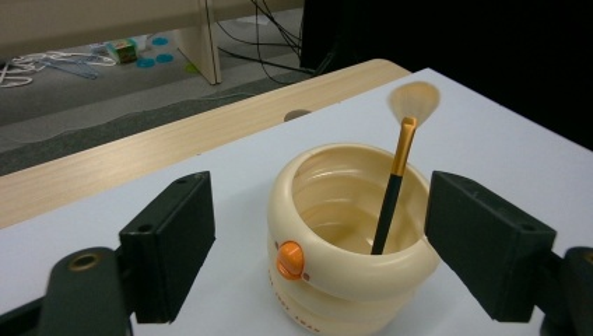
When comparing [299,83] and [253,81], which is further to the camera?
[253,81]

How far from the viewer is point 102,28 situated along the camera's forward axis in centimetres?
126.4

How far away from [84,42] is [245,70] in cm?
81.7

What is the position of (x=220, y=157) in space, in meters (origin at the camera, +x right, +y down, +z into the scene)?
(-0.081, -0.012, 0.324)

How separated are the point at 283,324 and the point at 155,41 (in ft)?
7.514

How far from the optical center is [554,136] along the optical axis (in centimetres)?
38.4

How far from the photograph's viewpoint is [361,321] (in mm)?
177

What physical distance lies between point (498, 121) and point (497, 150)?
6.8 centimetres

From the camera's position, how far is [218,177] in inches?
11.94

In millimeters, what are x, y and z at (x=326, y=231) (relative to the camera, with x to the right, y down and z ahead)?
(24, 51, 246)

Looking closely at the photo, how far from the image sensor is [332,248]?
0.470 feet

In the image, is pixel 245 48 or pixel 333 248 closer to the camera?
pixel 333 248

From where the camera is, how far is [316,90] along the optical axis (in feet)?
1.564

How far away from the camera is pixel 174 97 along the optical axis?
62.64 inches

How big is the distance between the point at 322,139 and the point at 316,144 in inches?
0.54

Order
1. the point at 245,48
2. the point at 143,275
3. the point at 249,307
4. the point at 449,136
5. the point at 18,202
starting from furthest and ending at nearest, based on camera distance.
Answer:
the point at 245,48 > the point at 449,136 > the point at 18,202 > the point at 249,307 > the point at 143,275

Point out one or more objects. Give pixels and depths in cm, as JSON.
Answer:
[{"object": "cup", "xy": [350, 237], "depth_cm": 24.8}]

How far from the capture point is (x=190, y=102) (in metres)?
1.566
